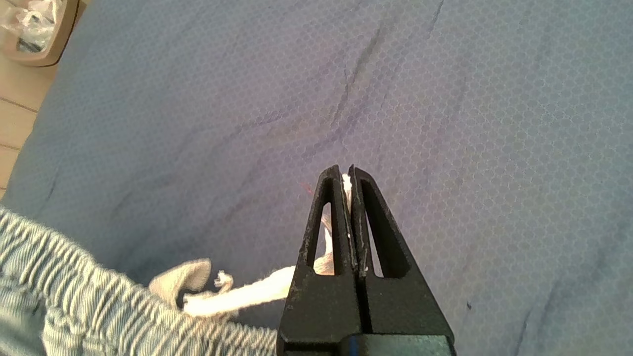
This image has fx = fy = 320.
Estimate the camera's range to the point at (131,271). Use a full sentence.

Relative to the camera, the point at (131,271) sits at a depth of 31.4 cm.

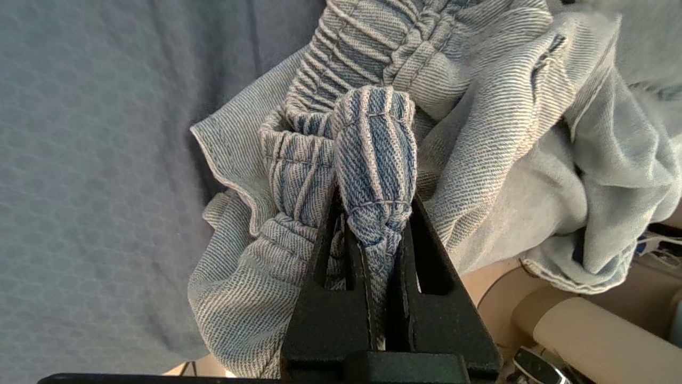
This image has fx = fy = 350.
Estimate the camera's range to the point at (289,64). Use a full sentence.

Relative to the camera, the point at (289,64) sits at a depth of 15.4 cm.

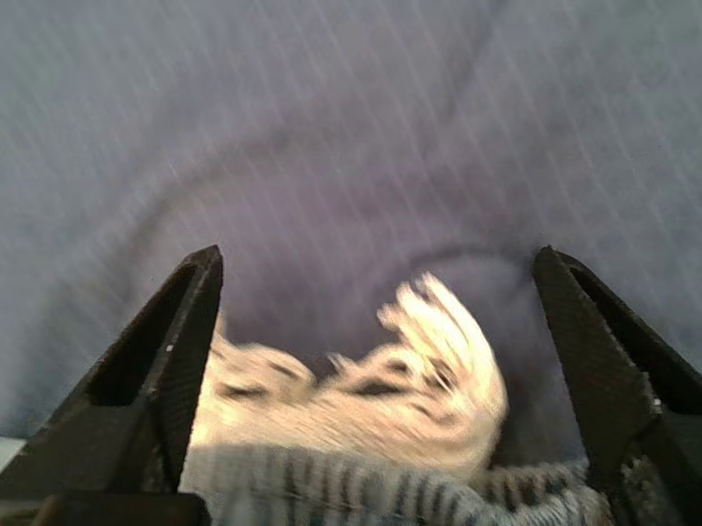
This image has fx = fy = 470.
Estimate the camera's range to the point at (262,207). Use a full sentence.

Relative to the camera, the point at (262,207) sits at a depth of 15.7 cm.

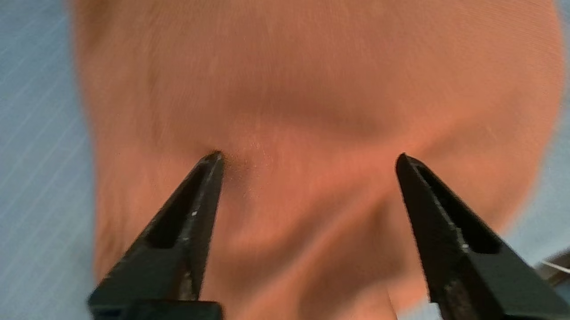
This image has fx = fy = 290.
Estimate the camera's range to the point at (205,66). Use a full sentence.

Relative to the camera, the point at (205,66) sits at a depth of 14.0 cm.

